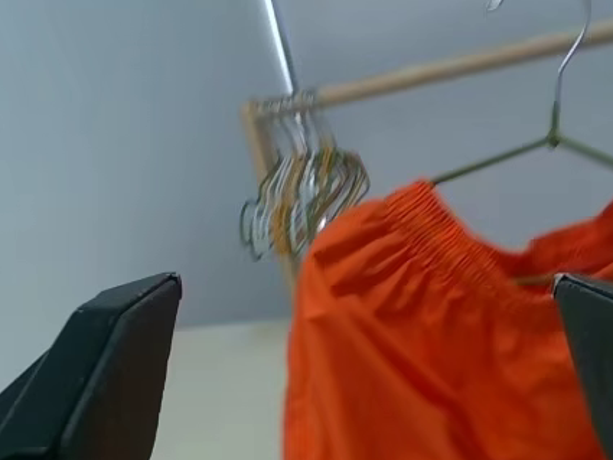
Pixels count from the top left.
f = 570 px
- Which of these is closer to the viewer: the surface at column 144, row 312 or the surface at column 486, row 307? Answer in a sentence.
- It's the surface at column 144, row 312.
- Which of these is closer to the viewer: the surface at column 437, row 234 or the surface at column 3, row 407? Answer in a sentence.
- It's the surface at column 3, row 407.
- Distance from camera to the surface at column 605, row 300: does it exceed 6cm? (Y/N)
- Y
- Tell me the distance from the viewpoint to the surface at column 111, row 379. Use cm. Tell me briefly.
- Depth: 7.1cm.
